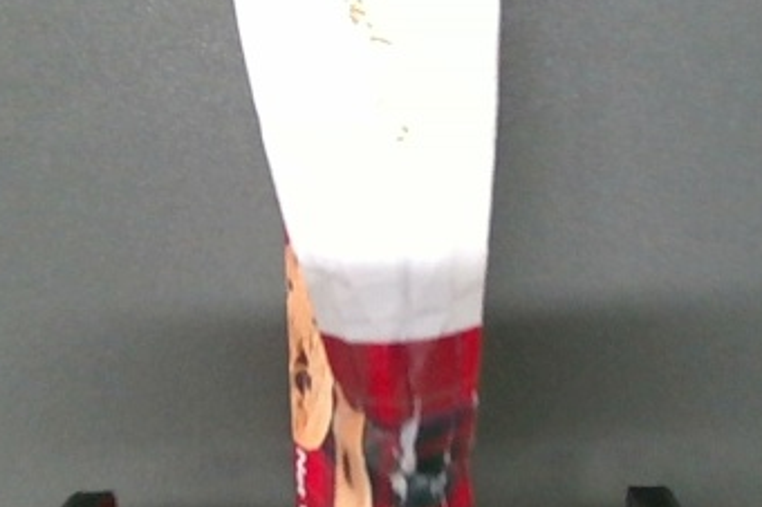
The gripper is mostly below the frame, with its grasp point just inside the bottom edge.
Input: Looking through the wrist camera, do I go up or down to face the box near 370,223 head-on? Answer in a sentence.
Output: Shift up, then it points at the box near 370,223.
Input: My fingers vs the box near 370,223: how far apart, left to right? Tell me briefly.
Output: For the box near 370,223: 0.4 cm to the right.
